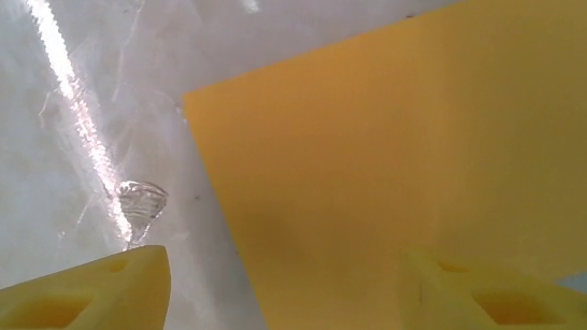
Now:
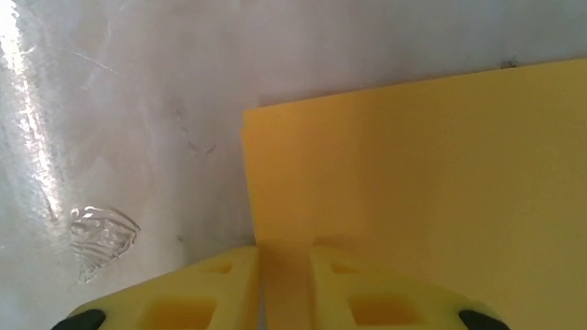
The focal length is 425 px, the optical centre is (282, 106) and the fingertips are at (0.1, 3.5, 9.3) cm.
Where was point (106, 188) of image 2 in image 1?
[139, 168]
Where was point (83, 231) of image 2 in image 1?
[129, 200]
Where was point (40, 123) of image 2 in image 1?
[89, 129]
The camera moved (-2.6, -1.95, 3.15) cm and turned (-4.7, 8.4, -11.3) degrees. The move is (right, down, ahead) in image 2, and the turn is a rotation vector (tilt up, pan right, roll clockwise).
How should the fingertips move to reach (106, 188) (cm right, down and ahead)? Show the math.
Same point in image 1: (139, 168)
Lens distortion: small
Without the rotation = (139, 168) rotated by (4.7, -8.4, 11.3) degrees = (60, 99)
Disparity in y = 99 − 188 = -89 px
Pixels from centre = 99 − 106 = -7 px
Depth = (focal length × move down − pixels from centre × move ahead) / disparity = (425 × (-1.95) − (-7) × 3.15) / (-89) = (-828.75 − (-22.05)) / (-89) = -806.7 / (-89) = 9.1 cm
Right of the camera = (x − centre x) × depth / focal length = (106 − 282) × 9.1 / 425 = -3.8 cm
Down from the camera = (y − centre y) × depth / focal length = (188 − 106) × 9.1 / 425 = 1.8 cm
From the fingertips = (right, down, depth) − fingertips = (-3.8, 1.8, 9.1) − (0.1, 3.5, 9.3) = (-3.9, -1.7, -0.2) cm
Would the fingertips close on that exact spot? maybe
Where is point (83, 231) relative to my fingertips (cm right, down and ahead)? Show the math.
Same point in image 1: (129, 200)
Lens distortion: small
Without the rotation = (129, 200) rotated by (4.7, -8.4, 11.3) degrees = (44, 130)
Disparity in y = 130 − 231 = -101 px
Pixels from centre = 130 − 106 = 24 px
Depth = (focal length × move down − pixels from centre × move ahead) / disparity = (425 × (-1.95) − 24 × 3.15) / (-101) = (-828.75 − 75.6) / (-101) = -904.35 / (-101) = 9.0 cm
Right of the camera = (x − centre x) × depth / focal length = (83 − 282) × 9.0 / 425 = -4.2 cm
Down from the camera = (y − centre y) × depth / focal length = (231 − 106) × 9.0 / 425 = 2.6 cm
From the fingertips = (right, down, depth) − fingertips = (-4.2, 2.6, 9.0) − (0.1, 3.5, 9.3) = (-4.3, -0.9, -0.3) cm
Would the fingertips close on that exact spot? maybe
